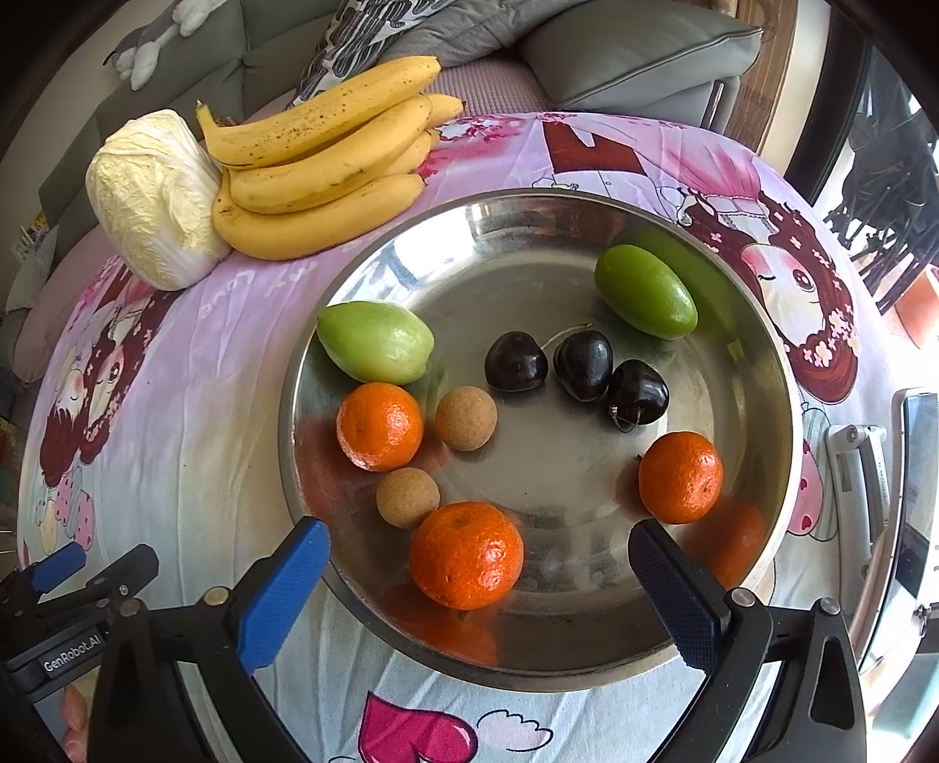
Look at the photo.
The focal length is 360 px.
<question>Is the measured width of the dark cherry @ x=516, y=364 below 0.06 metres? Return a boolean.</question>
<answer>true</answer>
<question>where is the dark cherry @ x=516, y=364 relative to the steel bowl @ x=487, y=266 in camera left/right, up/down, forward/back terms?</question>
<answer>right by 0.011 metres, then down by 0.064 metres, then back by 0.040 metres</answer>
